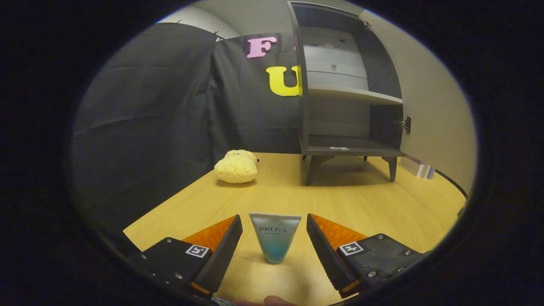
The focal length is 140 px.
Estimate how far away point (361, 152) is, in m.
0.34
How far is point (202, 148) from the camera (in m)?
0.83
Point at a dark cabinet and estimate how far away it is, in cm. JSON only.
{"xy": [347, 94], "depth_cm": 32.5}
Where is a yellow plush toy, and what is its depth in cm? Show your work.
Pixel: (236, 167)
Endpoints: (213, 168), (256, 166)
Span in pixels = √((256 − 213)² + (168 − 166)²) = 43 px
Actual span ≈ 13.2 cm
Depth = focal length × actual span ÷ span in pixels = 140 × 13.2 ÷ 43 = 43.0 cm
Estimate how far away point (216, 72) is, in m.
0.80
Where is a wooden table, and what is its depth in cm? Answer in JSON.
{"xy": [365, 203], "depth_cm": 28.3}
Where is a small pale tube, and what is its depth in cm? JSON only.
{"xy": [275, 238], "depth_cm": 12.4}
